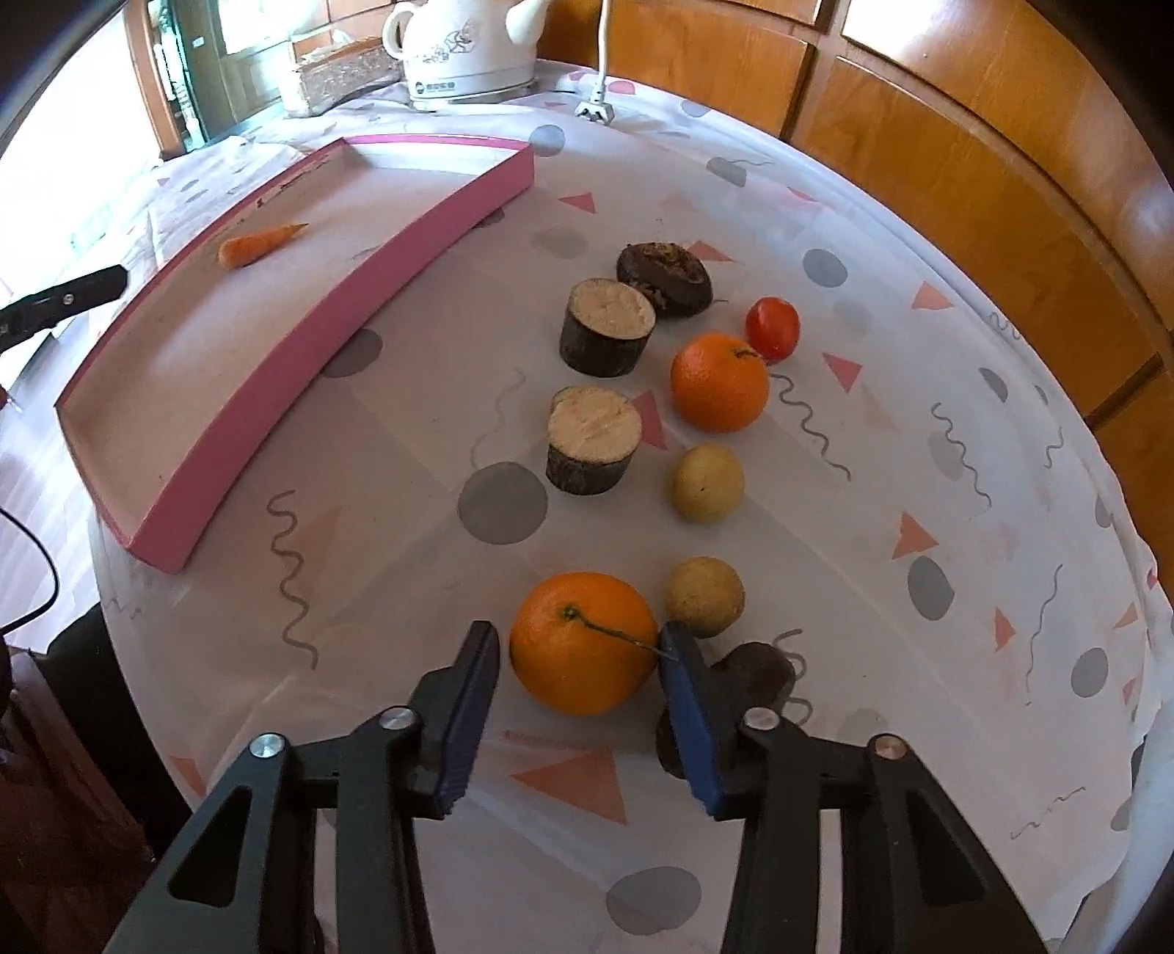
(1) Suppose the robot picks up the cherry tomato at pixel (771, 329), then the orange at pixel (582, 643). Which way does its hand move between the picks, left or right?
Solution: left
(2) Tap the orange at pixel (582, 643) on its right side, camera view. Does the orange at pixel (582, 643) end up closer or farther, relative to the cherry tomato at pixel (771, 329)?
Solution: farther
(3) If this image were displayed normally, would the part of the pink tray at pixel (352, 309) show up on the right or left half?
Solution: left
